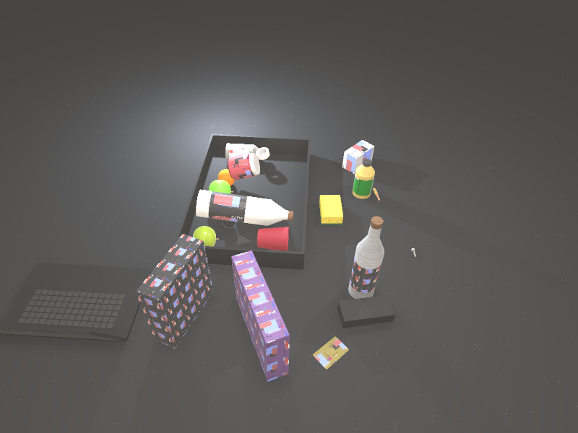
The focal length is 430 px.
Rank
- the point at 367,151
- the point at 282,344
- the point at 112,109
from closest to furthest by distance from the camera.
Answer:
the point at 282,344
the point at 367,151
the point at 112,109

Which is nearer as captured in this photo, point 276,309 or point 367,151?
point 276,309

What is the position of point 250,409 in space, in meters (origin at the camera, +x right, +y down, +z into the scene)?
(-0.094, 0.469, 1.042)

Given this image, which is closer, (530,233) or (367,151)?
(530,233)

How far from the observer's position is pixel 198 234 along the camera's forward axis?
4.402 ft

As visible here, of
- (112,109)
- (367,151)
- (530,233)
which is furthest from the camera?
(112,109)

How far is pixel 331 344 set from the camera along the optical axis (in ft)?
3.824

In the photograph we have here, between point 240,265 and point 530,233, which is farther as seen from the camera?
point 530,233

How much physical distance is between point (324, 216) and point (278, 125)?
2.064ft

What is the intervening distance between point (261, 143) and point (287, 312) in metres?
0.768

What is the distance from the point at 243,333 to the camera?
1187mm

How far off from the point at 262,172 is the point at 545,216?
104.3cm

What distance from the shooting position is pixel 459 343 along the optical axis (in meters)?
1.175

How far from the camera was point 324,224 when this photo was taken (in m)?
1.480

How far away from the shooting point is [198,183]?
60.31 inches

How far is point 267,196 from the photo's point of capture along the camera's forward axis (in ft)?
5.174

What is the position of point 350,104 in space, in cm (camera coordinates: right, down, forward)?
(29.5, -53.7, 205.2)

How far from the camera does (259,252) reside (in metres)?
1.302

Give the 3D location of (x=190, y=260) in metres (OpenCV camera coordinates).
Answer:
(-0.248, 0.112, 1.081)

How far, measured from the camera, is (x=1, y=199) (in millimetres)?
1547

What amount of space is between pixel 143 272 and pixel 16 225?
1.704ft

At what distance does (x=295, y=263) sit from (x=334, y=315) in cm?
20.2

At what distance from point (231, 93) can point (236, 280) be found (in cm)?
123.7
